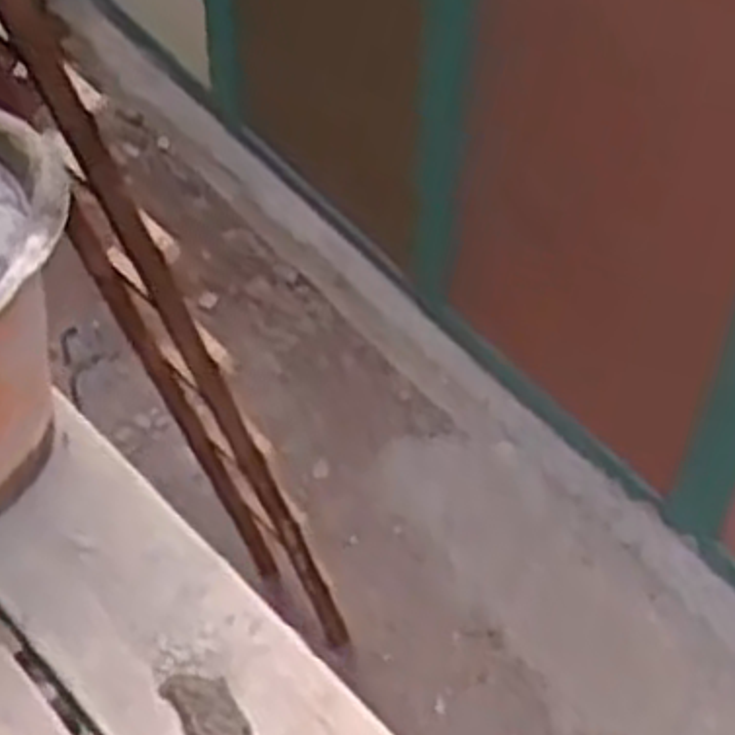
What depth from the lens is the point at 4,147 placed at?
873 mm

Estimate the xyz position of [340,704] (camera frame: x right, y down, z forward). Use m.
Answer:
(-0.014, 0.175, 0.736)

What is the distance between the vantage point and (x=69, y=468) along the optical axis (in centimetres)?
88.8

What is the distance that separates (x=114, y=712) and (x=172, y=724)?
3.9 cm

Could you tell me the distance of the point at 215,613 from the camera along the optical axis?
0.79 m

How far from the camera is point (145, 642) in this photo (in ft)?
2.59

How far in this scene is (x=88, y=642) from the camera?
0.80m

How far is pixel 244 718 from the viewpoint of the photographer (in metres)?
0.74

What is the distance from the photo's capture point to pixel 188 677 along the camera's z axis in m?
0.76

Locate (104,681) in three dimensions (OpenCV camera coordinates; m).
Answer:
(-0.145, 0.172, 0.774)

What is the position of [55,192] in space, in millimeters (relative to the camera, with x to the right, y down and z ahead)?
(-167, -92, 781)

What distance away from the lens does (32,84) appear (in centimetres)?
276.9

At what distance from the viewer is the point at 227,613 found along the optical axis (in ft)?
2.58
